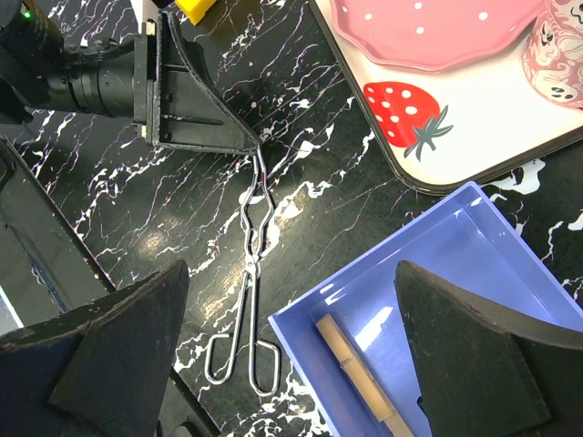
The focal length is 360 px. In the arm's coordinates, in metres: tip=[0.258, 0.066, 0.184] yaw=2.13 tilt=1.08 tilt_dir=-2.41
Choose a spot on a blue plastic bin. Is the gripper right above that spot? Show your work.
Blue plastic bin: pixel (462, 240)
Going straight down, the gripper lands at: (342, 277)
Offset right in the image ≈ 0.088 m
Offset up in the image ≈ 0.029 m
Image right, in the arm's axes = (cos(yaw), sin(yaw)) = (cos(2.13), sin(2.13)) = (-0.531, 0.848)
Image up, in the arm's axes = (-sin(yaw), cos(yaw)) = (-0.848, -0.531)
Move = offset right × image right + offset up × image up = 0.088 × (-0.531, 0.848) + 0.029 × (-0.848, -0.531) = (-0.071, 0.059) m
New position = tip + move = (0.258, 0.066) + (-0.071, 0.059) = (0.187, 0.125) m
Length of the move = √((-0.071)² + 0.059²) = 0.092 m
Lined up (within 0.02 m)? 0.092 ≥ 0.02, so no
